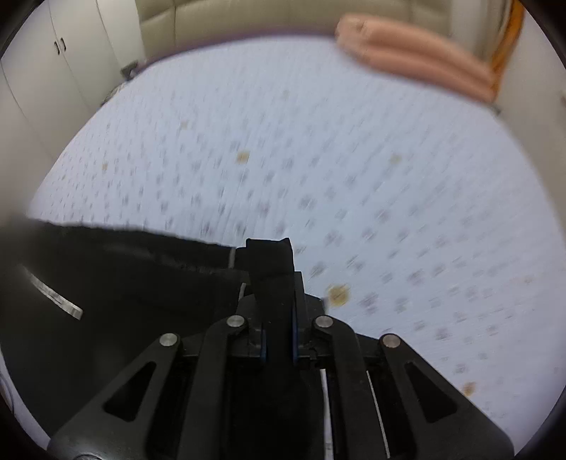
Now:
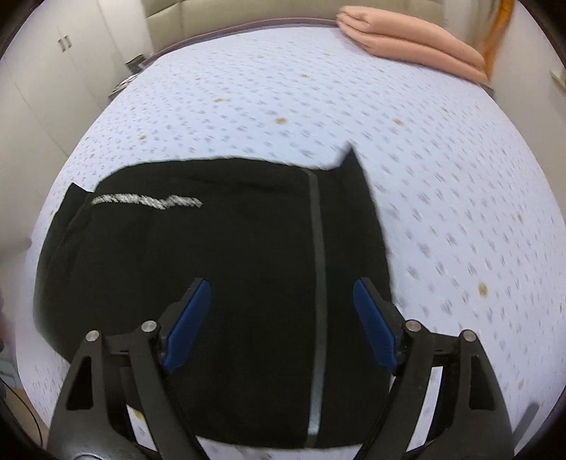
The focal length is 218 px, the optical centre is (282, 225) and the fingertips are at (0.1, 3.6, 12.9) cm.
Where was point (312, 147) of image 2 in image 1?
[272, 198]
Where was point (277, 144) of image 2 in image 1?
[231, 190]
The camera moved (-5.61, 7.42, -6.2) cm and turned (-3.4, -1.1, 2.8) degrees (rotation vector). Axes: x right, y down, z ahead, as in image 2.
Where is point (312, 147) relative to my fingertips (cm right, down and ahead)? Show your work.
Match in image 1: (272, 198)
Lens distortion: too large to triangulate
Depth ~ 32.5 cm
Right of the camera ~ 4.8 cm
Down from the camera ~ -12.2 cm
Offset = (right, down, depth) - fingertips = (4.8, -12.2, 32.5) - (0.1, 3.6, 12.9) = (4.7, -15.8, 19.6) cm
Would closing now pinch that exact spot? no
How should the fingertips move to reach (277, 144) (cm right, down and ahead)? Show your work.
Match in image 1: (231, 190)
Lens distortion: small
With the camera's turn undone = (231, 190) rotated by (3.4, 1.1, -2.8) degrees = (233, 179)
Shift in x = 233 - 277 = -44 px
Pixels from centre = 233 - 282 = -49 px
Depth = (focal length * move right - pixels from centre * move ahead) / shift = (218 * (-5.61) - (-49) * (-6.2)) / (-44) = (-1222.98 - 303.8) / (-44) = -1526.78 / (-44) = 34.7 cm
Right of the camera ~ -0.8 cm
Down from the camera ~ -13.6 cm
Offset = (right, down, depth) - fingertips = (-0.8, -13.6, 34.7) - (0.1, 3.6, 12.9) = (-0.9, -17.2, 21.8) cm
Would closing now pinch that exact spot? no
